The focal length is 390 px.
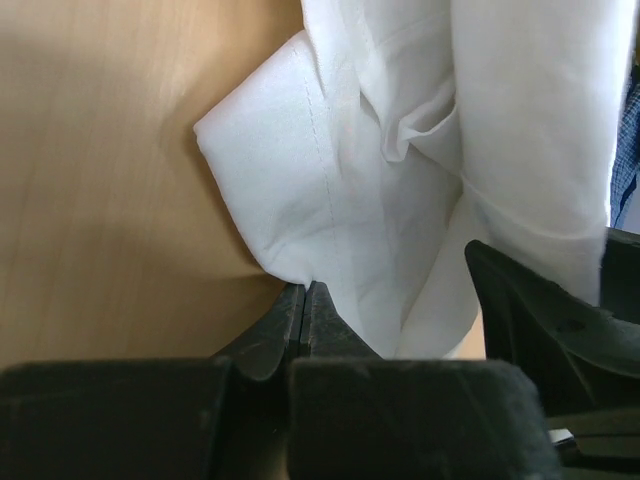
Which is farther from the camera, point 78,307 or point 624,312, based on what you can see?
point 624,312

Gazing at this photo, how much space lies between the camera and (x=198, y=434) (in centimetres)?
3.3

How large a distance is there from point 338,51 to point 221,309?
0.091 meters

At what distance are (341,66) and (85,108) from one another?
2.91 inches

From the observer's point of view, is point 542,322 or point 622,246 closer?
point 542,322

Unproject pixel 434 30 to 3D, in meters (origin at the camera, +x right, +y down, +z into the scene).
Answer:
(0.041, -0.079, 0.142)

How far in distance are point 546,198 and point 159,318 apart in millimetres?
138

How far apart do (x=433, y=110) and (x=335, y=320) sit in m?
0.099

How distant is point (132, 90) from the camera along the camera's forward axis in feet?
0.309

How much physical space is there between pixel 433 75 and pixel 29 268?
0.145 m

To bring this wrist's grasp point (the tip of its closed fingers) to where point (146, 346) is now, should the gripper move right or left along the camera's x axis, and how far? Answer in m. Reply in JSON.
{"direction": "left", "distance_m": 0.047}

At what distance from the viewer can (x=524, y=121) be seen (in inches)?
5.31

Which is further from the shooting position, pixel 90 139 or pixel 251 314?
pixel 251 314

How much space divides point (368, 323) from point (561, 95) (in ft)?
0.367

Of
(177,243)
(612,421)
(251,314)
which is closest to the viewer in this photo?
(612,421)

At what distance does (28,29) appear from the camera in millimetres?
78

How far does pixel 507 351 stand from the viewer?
148 mm

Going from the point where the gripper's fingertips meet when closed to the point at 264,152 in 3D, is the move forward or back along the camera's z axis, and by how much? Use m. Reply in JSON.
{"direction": "back", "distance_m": 0.035}

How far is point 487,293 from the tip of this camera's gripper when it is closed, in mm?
72

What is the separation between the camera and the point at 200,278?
0.123 metres

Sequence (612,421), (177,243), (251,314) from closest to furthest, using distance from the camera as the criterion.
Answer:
(612,421), (177,243), (251,314)

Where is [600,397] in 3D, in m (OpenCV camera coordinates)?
(0.068, 0.037, 0.095)

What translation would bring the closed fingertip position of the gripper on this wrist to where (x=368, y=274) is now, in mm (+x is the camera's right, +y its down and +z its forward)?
(25, -4, 15)

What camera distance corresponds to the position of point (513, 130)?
138 mm

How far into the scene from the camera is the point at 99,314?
0.340 feet

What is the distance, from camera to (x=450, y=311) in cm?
19.5

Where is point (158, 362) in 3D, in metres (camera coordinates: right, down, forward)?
(-0.014, 0.010, 0.034)
